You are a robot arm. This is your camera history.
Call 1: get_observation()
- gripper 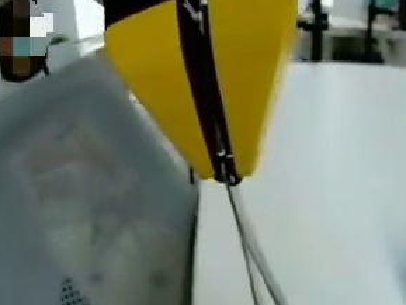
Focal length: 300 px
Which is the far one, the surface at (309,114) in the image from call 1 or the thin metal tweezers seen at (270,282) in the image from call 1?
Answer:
the surface at (309,114) in the image from call 1
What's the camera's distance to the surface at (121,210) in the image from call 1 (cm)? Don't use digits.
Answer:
twenty centimetres
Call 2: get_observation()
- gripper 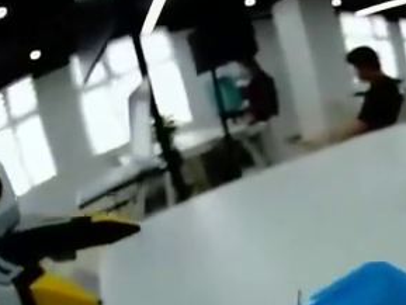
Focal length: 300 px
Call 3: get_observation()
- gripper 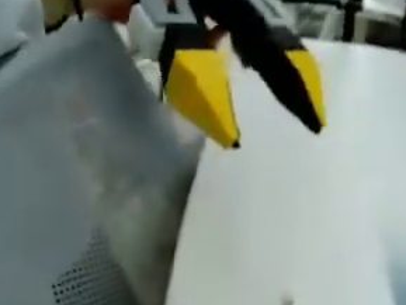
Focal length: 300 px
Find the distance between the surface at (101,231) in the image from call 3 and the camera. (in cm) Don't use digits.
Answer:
eighteen centimetres
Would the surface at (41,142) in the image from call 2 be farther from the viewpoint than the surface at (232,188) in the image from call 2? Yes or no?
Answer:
yes
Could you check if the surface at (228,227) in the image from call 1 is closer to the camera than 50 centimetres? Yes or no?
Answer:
yes
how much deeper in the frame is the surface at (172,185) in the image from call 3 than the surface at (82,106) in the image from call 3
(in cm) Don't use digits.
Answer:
five centimetres
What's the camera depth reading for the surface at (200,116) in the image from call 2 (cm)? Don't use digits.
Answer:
four hundred twenty-seven centimetres
